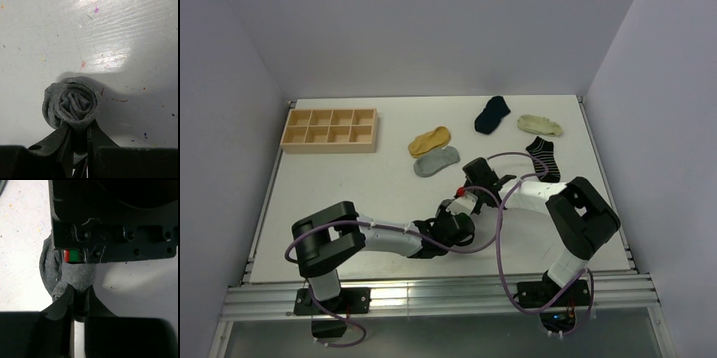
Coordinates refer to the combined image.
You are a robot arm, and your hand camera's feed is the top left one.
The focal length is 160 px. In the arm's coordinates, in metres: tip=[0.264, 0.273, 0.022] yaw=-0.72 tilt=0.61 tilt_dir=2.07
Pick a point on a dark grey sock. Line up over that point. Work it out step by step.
Dark grey sock: pixel (72, 105)
Going straight down, the gripper lands at: (89, 109)
Gap right in the picture ~ -0.002 m
Gap up in the picture ~ 0.022 m
Picture right, in the arm's axes = (cos(yaw), sin(yaw)) = (cos(-0.72), sin(-0.72)) = (0.752, -0.659)
Picture up, in the arm's axes = (-sin(yaw), cos(yaw)) = (0.659, 0.752)
Move = gap right * picture right + gap up * picture up = -0.002 * (0.752, -0.659) + 0.022 * (0.659, 0.752) = (0.013, 0.018) m
Target = tip + move = (0.264, 0.273) + (0.013, 0.018) = (0.277, 0.291) m
Distance to move = sqrt(0.013**2 + 0.018**2) = 0.022 m
Lined up before moving (within 0.02 m)? 0.022 >= 0.02, so no
